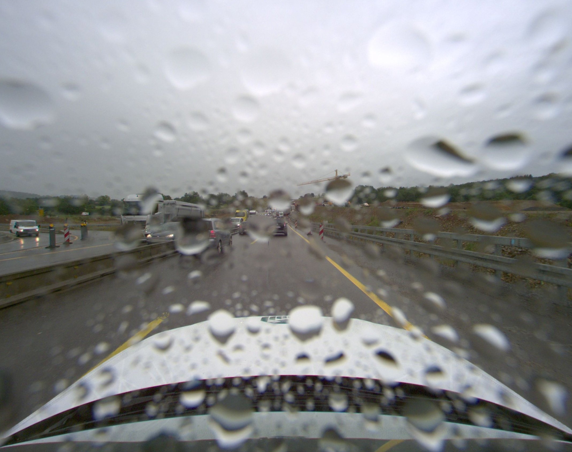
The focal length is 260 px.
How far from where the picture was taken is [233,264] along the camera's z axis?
8781 millimetres

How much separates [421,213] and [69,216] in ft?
95.2

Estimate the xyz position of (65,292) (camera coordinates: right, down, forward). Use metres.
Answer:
(-4.90, 1.46, 5.61)

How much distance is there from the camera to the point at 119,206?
17808mm

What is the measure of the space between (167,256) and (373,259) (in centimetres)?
838

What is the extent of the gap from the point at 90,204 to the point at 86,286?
647 inches

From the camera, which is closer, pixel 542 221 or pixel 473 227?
pixel 542 221

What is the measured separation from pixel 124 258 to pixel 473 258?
980 cm

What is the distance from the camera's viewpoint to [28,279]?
494 centimetres

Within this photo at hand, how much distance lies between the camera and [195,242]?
10.3 metres

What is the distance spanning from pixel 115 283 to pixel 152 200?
12.6 m

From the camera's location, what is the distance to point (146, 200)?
1845 centimetres

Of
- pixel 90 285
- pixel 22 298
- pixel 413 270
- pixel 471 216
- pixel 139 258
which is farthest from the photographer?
pixel 471 216

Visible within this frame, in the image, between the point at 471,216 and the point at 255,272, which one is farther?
the point at 471,216

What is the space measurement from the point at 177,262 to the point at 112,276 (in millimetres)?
2811

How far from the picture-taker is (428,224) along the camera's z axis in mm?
20890

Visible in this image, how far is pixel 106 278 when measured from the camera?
6995 millimetres

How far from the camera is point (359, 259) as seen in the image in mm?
9913

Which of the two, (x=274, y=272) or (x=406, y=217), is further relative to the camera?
(x=406, y=217)

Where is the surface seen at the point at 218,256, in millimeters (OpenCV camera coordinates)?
(-2787, 1202, 10519)

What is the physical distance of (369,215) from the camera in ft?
122

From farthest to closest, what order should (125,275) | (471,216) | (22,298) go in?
1. (471,216)
2. (125,275)
3. (22,298)

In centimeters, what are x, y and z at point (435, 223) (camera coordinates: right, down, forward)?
(1140, -21, 2025)
